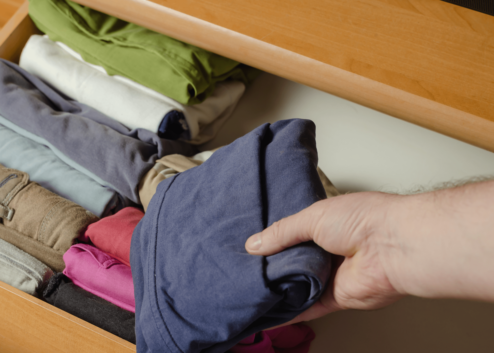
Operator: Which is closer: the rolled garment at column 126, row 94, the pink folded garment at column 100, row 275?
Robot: the pink folded garment
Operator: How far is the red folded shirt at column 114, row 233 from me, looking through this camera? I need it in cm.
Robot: about 51.8 cm
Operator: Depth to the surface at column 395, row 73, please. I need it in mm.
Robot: about 503 mm
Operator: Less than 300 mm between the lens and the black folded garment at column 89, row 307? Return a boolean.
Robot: false
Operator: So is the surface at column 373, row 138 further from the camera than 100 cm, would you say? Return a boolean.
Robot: false
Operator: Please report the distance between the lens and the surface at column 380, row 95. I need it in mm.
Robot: about 497 mm
